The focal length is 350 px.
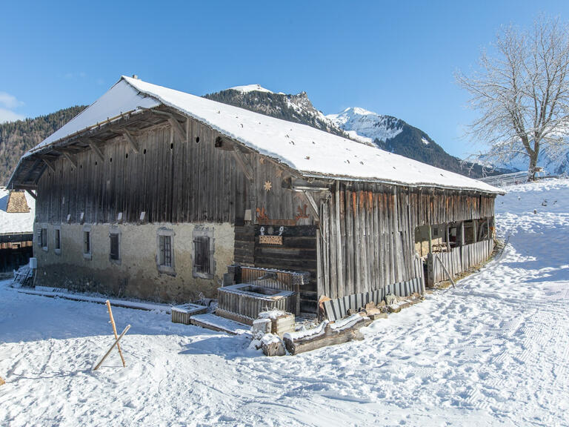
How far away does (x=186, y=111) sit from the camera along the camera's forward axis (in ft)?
30.7

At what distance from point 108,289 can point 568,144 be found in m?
35.2

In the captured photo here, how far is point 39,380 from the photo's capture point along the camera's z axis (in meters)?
5.79

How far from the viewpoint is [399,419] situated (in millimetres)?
3959

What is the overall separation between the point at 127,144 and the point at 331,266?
33.0 ft

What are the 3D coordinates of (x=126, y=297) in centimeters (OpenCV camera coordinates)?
(-605, 322, 1341)

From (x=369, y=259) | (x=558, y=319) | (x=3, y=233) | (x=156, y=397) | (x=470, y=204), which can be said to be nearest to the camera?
(x=156, y=397)

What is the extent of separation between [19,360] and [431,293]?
11.3 metres

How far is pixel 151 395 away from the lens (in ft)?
16.5

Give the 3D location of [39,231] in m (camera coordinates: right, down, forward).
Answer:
(-13.23, 0.98, 18.95)

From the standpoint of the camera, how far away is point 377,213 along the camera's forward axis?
9883 mm

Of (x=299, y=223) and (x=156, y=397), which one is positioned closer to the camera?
(x=156, y=397)

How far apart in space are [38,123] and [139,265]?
77473mm

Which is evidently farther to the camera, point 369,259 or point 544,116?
point 544,116

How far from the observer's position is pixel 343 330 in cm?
696

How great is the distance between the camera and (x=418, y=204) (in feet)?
39.2

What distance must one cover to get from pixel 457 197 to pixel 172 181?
11739 mm

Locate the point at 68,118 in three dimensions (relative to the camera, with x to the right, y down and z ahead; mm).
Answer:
(-41984, -18364, 68188)

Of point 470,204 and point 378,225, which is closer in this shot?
point 378,225

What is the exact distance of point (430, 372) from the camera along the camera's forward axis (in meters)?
5.28

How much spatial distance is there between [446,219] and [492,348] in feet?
27.7

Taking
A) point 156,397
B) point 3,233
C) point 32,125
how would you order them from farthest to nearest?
point 32,125 → point 3,233 → point 156,397

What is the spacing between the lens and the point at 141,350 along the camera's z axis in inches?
274
